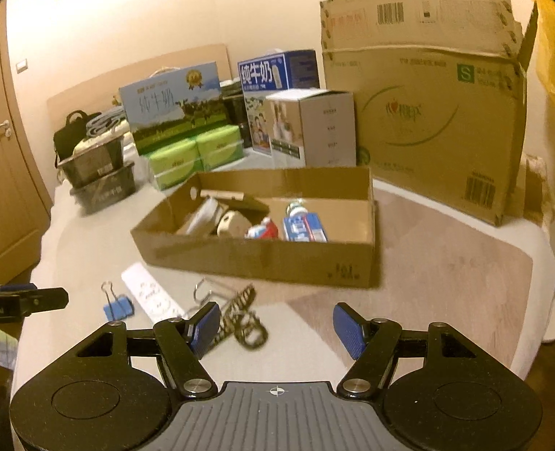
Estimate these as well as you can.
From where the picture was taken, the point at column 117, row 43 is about 49.6 inches away.
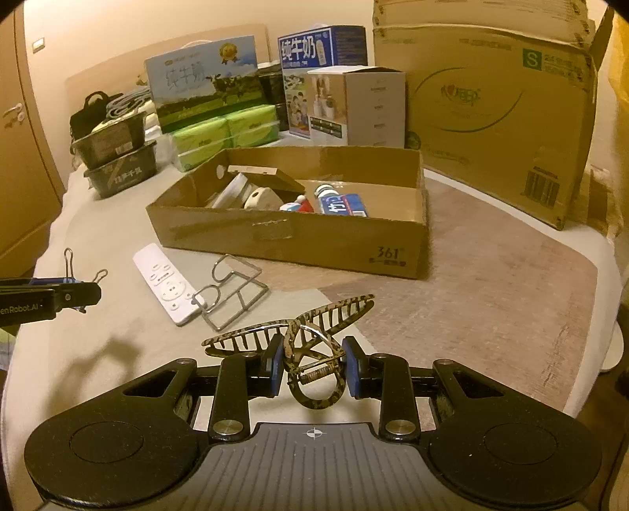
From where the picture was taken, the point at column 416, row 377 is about 3.4 inches away.
